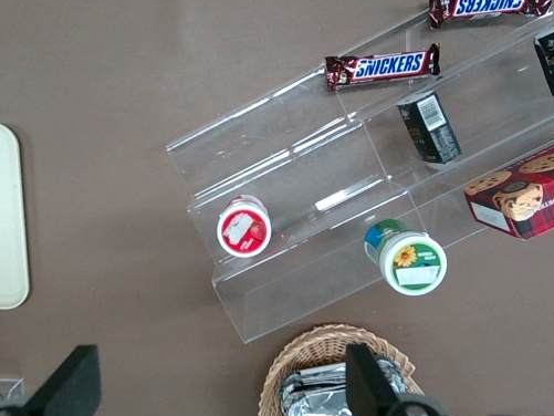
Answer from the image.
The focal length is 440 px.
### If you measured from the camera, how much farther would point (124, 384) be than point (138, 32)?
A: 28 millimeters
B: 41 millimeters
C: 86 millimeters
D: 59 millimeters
C

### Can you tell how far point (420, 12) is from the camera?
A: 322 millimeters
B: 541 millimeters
B

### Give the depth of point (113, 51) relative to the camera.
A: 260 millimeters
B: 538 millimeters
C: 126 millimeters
B

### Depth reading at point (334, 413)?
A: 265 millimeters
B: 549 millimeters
B

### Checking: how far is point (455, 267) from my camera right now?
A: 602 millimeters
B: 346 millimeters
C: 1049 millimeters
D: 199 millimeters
A

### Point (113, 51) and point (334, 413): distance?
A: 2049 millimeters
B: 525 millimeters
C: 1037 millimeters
B

